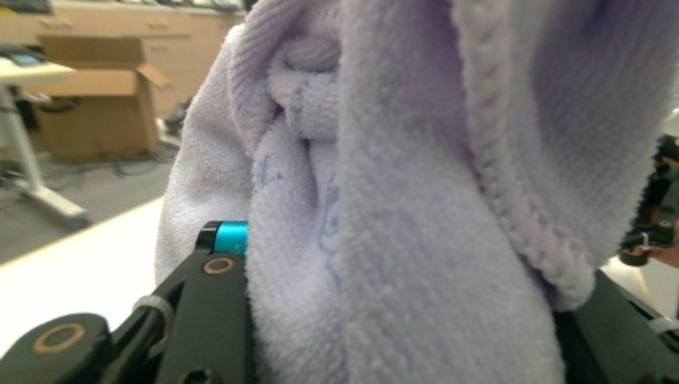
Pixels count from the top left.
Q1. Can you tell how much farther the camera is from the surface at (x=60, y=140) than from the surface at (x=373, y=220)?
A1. The distance from the camera to the surface at (x=60, y=140) exceeds that to the surface at (x=373, y=220) by 1.844 m.

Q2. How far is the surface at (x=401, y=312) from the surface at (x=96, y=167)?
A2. From the surface at (x=401, y=312) to the surface at (x=96, y=167) it is 2.373 m.

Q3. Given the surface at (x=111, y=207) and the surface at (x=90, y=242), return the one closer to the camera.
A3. Between the surface at (x=90, y=242) and the surface at (x=111, y=207), the nearer to the camera turns out to be the surface at (x=90, y=242).

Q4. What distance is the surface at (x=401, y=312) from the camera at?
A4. The camera sees the surface at (x=401, y=312) at a depth of 0.050 m.

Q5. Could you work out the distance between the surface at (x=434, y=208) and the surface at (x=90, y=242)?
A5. Measured point to point, the surface at (x=434, y=208) and the surface at (x=90, y=242) are 0.433 m apart.

